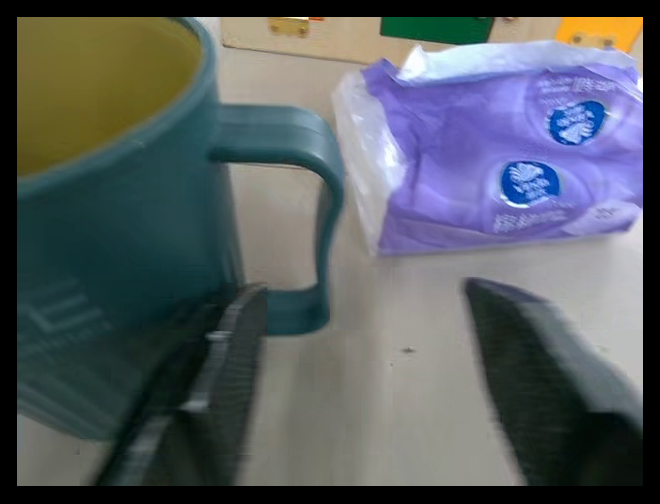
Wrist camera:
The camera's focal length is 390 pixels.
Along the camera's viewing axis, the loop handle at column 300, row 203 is 173 mm out.
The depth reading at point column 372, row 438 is 113 mm.
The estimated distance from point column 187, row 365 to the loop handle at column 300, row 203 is 117 mm.
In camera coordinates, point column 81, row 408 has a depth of 89 mm.
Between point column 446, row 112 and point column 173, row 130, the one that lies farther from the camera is point column 446, row 112.
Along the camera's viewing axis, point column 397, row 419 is 117 mm out.
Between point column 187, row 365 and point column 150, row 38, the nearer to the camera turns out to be point column 187, row 365.
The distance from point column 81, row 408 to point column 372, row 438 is 77 mm.
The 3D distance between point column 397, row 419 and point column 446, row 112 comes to 116 mm.
